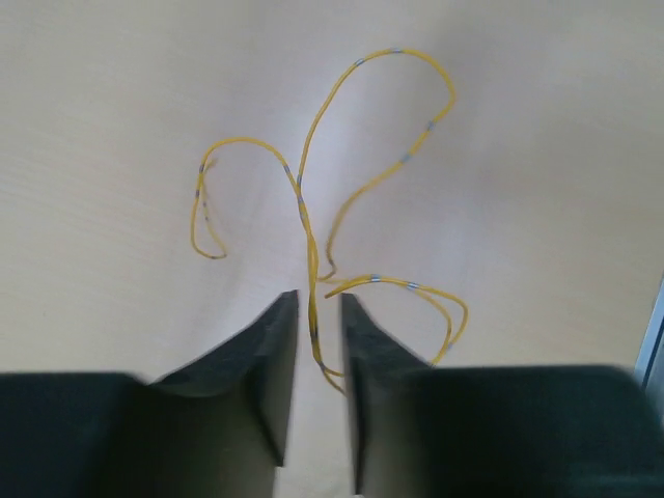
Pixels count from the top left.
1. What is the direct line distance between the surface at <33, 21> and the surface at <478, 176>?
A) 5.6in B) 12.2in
B)
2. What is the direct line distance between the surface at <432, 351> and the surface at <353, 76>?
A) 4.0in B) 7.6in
B)
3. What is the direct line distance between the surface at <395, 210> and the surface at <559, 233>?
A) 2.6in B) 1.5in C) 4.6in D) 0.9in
C)
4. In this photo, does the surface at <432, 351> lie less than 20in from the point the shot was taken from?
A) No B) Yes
B)
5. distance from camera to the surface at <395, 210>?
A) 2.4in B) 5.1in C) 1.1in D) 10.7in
D)
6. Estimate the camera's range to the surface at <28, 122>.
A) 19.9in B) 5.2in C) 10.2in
C)
